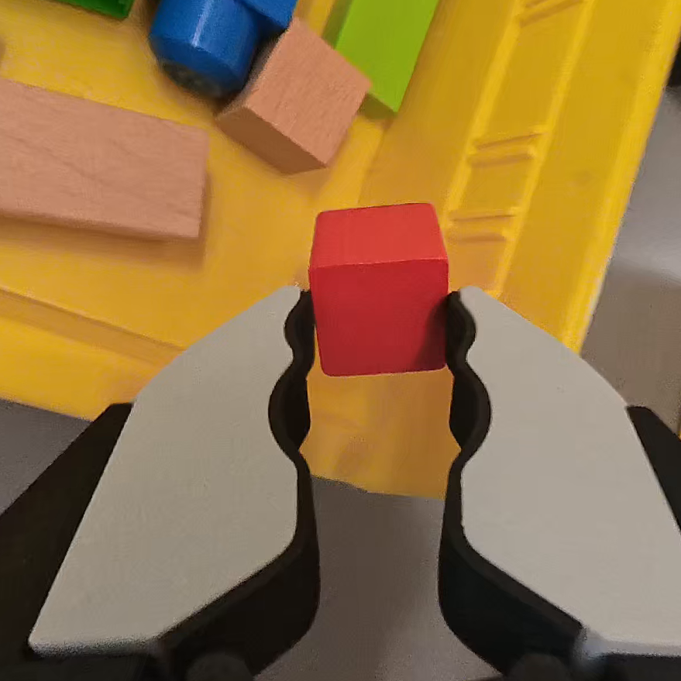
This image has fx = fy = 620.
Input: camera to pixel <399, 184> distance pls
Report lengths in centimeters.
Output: 20.3
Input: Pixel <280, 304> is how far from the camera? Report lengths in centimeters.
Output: 12.0
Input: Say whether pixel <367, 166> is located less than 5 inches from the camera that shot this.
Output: No
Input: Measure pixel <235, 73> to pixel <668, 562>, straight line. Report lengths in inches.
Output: 6.0
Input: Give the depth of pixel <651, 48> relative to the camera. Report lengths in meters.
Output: 0.143
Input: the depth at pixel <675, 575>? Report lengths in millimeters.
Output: 67
